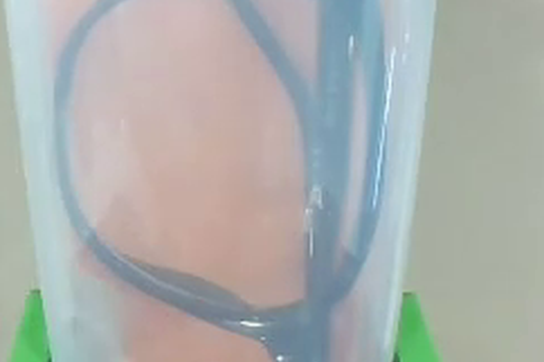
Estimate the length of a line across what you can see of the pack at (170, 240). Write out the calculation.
Actual size ≈ 5.6 cm
Edges: (34, 240), (408, 240)
Size in the image = 408 - 34 = 374 px
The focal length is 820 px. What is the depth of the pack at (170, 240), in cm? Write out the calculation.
Distance = focal length · actual size / size in the image = 820 · 5.6 / 374 = 12.3 cm
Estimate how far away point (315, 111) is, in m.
0.113
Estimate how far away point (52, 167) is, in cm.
11.5
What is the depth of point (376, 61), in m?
0.112
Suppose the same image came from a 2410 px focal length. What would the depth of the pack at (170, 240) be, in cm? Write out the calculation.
Distance = focal length · actual size / size in the image = 2410 · 5.6 / 374 = 36.1 cm
